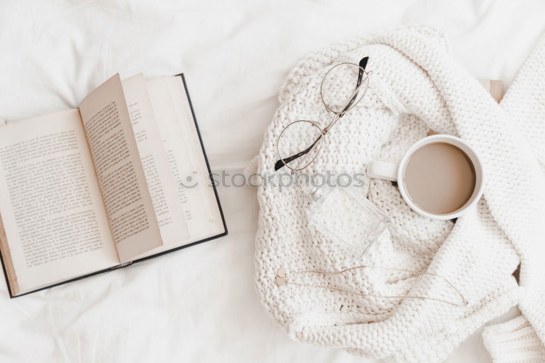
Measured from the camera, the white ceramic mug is 0.48 m away.
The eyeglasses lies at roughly 0.50 m from the camera.
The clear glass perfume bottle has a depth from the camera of 0.51 m.
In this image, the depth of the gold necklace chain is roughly 0.51 m.
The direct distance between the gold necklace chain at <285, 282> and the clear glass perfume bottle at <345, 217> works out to 0.09 m.
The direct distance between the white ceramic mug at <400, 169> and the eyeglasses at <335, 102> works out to 0.09 m.
